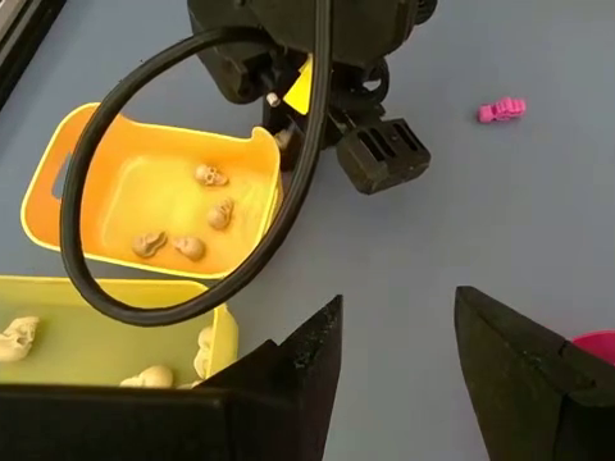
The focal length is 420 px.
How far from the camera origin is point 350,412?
0.883 ft

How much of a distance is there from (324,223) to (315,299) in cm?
5.7

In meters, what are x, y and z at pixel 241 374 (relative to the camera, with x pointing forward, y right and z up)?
(0.062, -0.010, -0.021)

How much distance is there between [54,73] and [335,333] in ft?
1.349

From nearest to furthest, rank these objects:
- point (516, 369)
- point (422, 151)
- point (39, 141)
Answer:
point (516, 369) → point (422, 151) → point (39, 141)

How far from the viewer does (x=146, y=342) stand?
300 mm

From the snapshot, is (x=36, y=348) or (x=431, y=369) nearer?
(x=431, y=369)

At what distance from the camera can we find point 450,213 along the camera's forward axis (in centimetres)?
30.0

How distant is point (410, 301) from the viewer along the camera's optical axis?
285mm

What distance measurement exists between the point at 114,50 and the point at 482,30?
0.325 meters

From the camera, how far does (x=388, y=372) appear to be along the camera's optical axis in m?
0.273

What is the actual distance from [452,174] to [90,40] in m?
0.344

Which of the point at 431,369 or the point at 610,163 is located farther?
the point at 610,163

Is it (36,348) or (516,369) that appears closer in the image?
(516,369)

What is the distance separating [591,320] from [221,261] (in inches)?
10.38

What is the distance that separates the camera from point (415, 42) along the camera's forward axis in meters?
0.349

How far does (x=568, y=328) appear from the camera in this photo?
264 millimetres

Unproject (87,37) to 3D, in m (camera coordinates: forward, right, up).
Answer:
(0.397, -0.197, 0.175)

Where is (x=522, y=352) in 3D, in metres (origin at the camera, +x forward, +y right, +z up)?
(0.066, 0.036, -0.021)

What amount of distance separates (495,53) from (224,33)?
0.249m

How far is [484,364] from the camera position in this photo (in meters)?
0.080

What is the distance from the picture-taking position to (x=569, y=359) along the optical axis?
62 millimetres

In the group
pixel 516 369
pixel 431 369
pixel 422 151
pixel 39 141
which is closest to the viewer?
pixel 516 369
